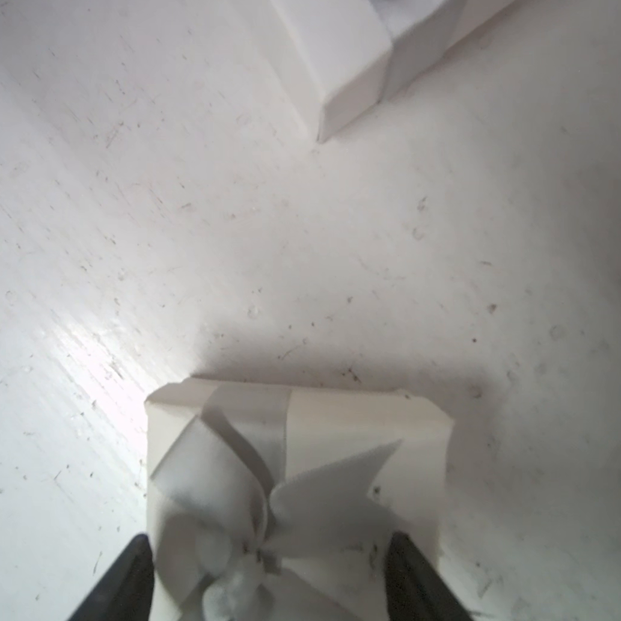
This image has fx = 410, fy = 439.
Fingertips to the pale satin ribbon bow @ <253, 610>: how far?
1.1 cm from the fingertips.

